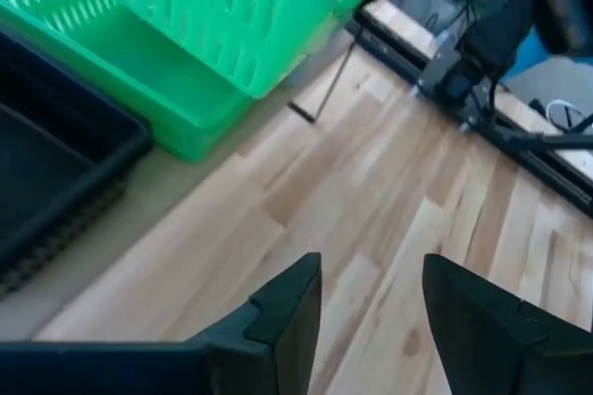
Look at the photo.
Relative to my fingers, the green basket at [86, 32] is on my left.
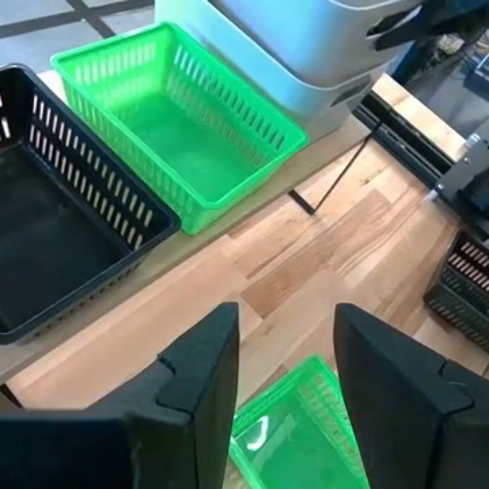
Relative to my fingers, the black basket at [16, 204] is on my left.
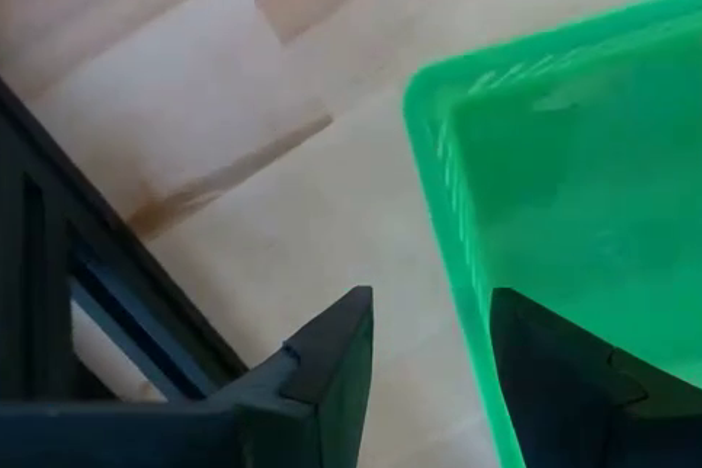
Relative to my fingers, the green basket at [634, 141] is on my right.
